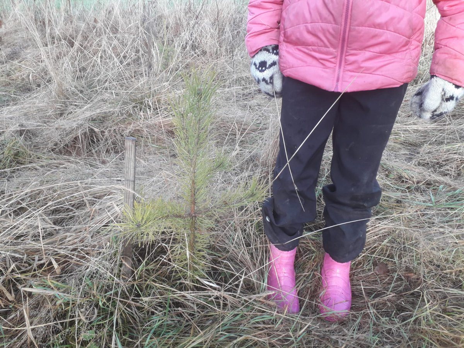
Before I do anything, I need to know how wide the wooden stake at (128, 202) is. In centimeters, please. 2.1 centimeters
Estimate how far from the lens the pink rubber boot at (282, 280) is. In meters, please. 1.210 meters
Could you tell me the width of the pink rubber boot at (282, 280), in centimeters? 7.7 centimeters
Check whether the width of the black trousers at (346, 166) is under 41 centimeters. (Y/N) Y
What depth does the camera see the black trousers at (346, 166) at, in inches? 41.5 inches
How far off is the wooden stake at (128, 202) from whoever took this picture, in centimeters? 105.2 centimeters
